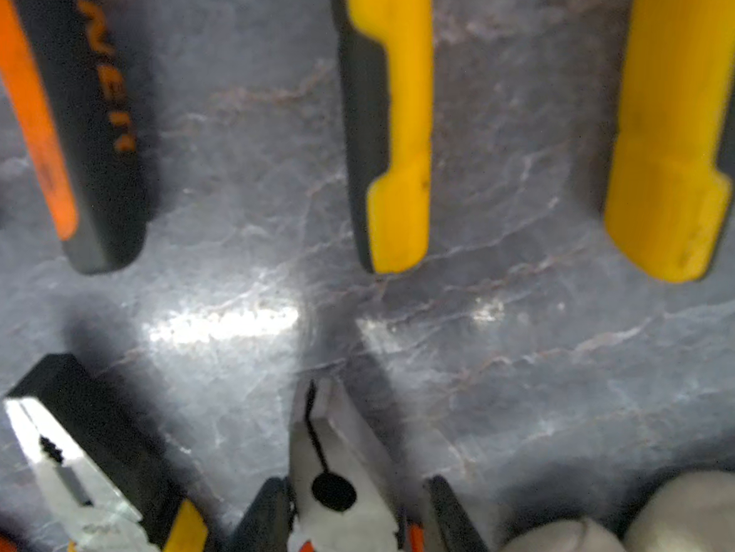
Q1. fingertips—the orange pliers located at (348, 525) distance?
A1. 0.4 centimeters

